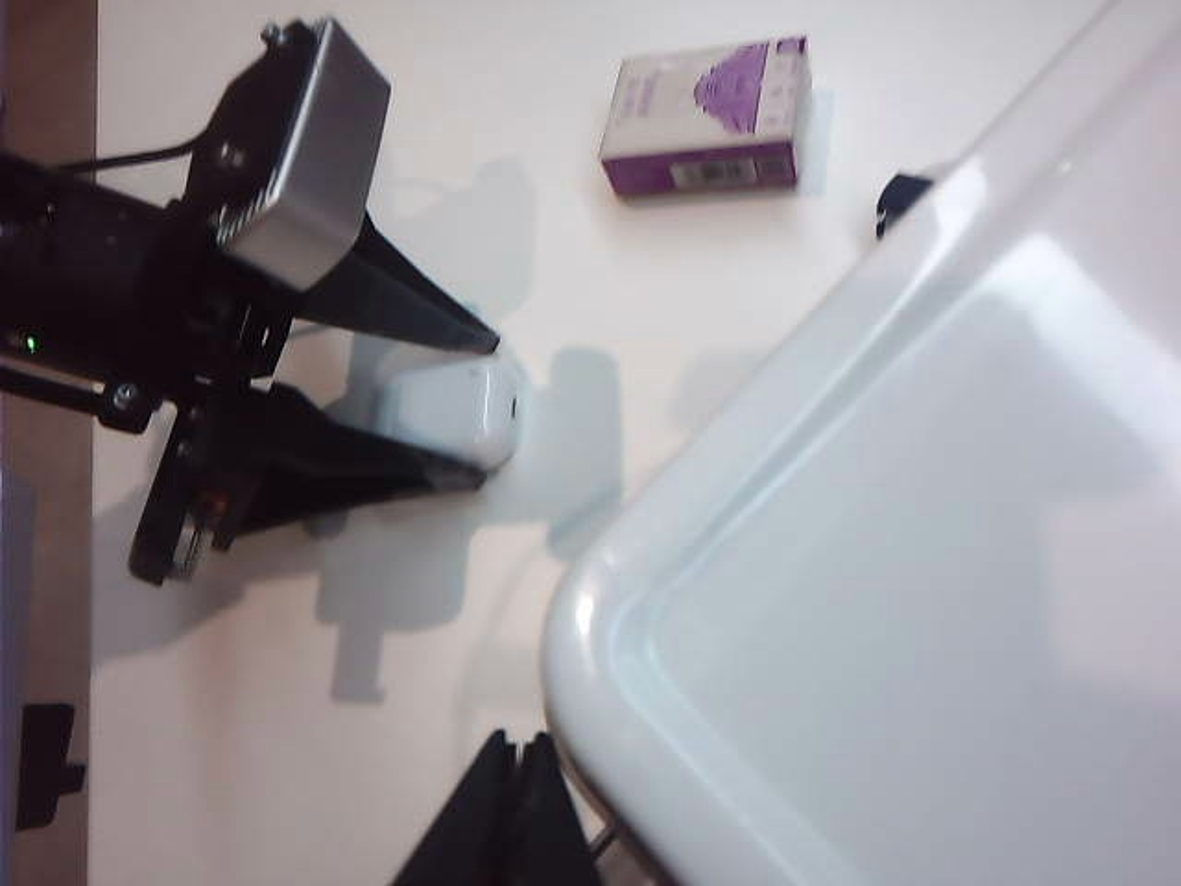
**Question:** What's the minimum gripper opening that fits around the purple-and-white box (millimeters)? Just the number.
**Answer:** 76

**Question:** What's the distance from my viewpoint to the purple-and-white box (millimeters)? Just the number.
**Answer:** 315

